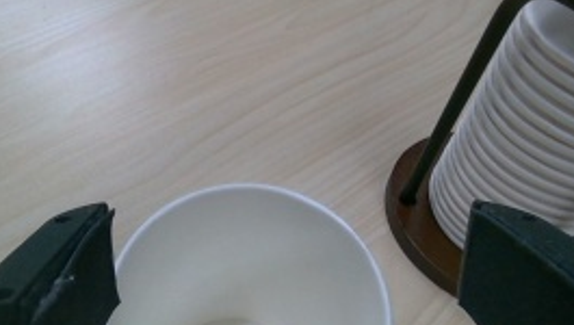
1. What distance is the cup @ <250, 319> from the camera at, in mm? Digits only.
193
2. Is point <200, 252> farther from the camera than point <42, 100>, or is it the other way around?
point <42, 100>
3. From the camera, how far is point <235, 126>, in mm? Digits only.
271
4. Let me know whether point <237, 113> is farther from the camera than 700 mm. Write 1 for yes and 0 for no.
0
